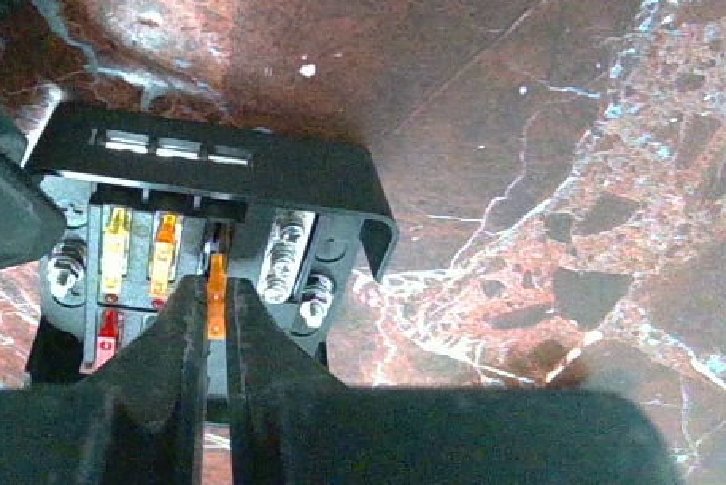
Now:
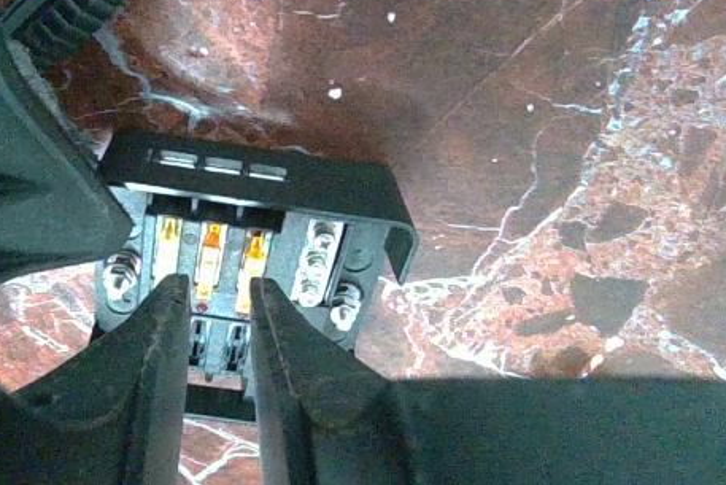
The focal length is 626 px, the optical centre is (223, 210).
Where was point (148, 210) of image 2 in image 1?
[93, 199]
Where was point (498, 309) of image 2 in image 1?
[475, 302]
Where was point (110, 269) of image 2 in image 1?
[54, 262]
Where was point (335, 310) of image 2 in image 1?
[305, 306]
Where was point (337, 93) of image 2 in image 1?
[310, 69]
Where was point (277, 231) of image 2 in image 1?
[239, 222]
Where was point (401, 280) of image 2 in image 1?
[377, 274]
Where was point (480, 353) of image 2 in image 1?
[454, 347]
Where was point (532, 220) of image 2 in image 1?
[518, 211]
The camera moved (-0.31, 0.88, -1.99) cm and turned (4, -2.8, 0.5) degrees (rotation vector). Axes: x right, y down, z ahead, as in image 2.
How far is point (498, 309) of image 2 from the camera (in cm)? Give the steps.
Match in image 1: (475, 302)
Lens distortion: small
With the camera's turn undone = (475, 302) rotated by (-4, 2.8, -0.5) degrees = (516, 347)
Shift in y = 347 - 309 = 38 px
Pixels from centre = 347 - 210 = 137 px
Depth = (focal length · move down - pixels from centre · move ahead) / shift = (626 · 0.88 - 137 · (-1.99)) / 38 = (550.88 - (-272.63)) / 38 = 823.51 / 38 = 21.7 cm
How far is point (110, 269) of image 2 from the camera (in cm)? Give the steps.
Match in image 1: (54, 262)
Lens distortion: small
With the camera's turn undone = (54, 262) rotated by (-4, 2.8, -0.5) degrees = (86, 307)
Shift in y = 307 - 269 = 38 px
Pixels from centre = 307 - 210 = 97 px
Depth = (focal length · move down - pixels from centre · move ahead) / shift = (626 · 0.88 - 97 · (-1.99)) / 38 = (550.88 - (-193.03)) / 38 = 743.91 / 38 = 19.6 cm
